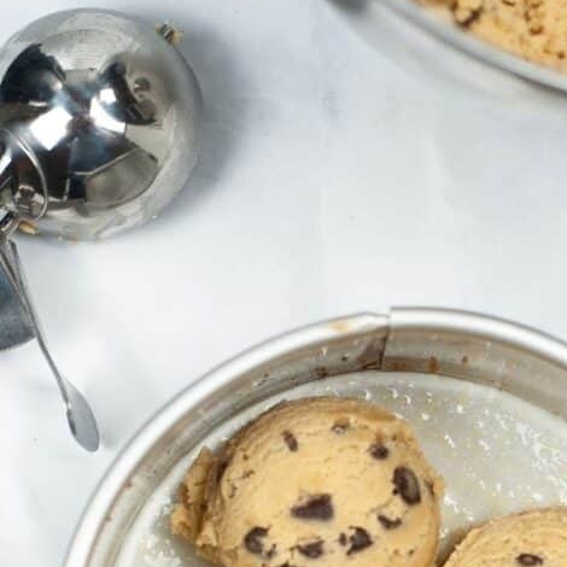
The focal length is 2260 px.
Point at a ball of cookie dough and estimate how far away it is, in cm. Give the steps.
Position in the image: (317, 509)
Edge pixels: (182, 489), (439, 526)
Span in pixels = √((439 − 182)² + (526 − 489)²) = 260 px
Actual span ≈ 6.8 cm
Depth = focal length × actual span / span in pixels = 2260 × 6.8 / 260 = 59.1 cm
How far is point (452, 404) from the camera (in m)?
0.64
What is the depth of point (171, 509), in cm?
62.5
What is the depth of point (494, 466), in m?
0.64
